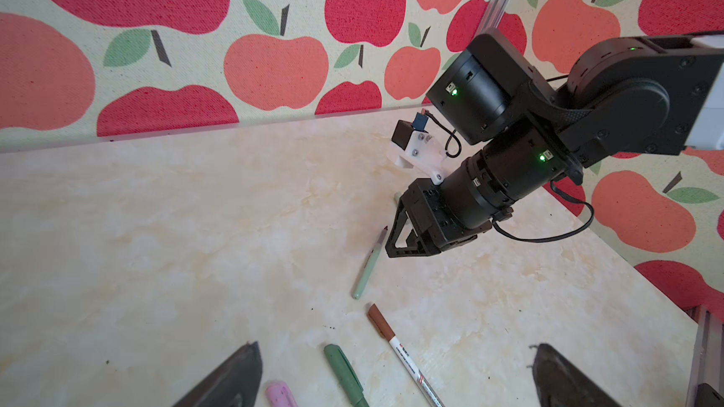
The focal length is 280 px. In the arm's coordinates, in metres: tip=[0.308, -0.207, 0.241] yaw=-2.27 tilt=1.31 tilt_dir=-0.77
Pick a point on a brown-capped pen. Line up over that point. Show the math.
Brown-capped pen: pixel (413, 373)
Spot straight below the gripper: below the image
Error right in the image ≈ 0.087 m
Error up in the image ≈ 0.071 m
Image right, in the arm's axes = (cos(yaw), sin(yaw)) = (cos(-2.27), sin(-2.27)) = (-0.644, -0.765)
Image up, in the arm's axes = (-sin(yaw), cos(yaw)) = (0.765, -0.644)
Move = error right × image right + error up × image up = 0.087 × (-0.644, -0.765) + 0.071 × (0.765, -0.644) = (-0.002, -0.112) m
Target = tip + move = (0.308, -0.207) + (-0.002, -0.112) = (0.306, -0.319) m
Length of the move = √((-0.002)² + (-0.112)²) = 0.112 m
Lined up to begin with (within 0.02 m)? 0.112 ≥ 0.02, so no
